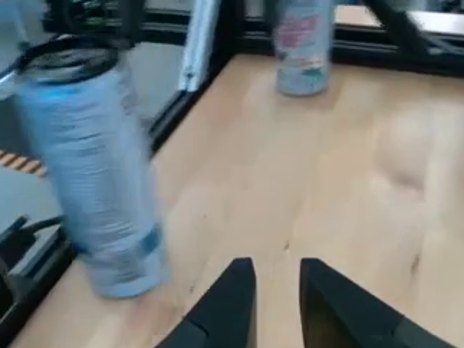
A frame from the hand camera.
Question: For my lab report, what is the width of the can?
Answer: It measures about 5.5 cm.

Question: the depth at the can?
Answer: 24.2 cm from the camera.

